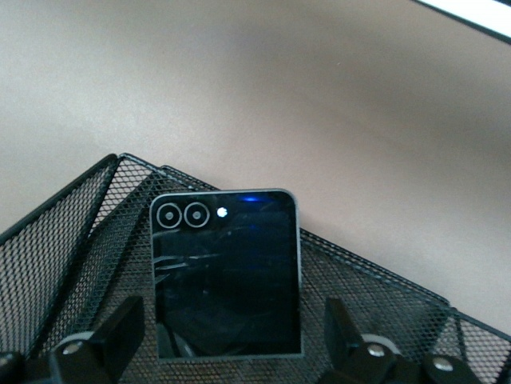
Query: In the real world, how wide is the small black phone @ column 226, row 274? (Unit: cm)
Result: 7.1 centimeters
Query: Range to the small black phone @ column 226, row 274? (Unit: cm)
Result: 15.3 centimeters
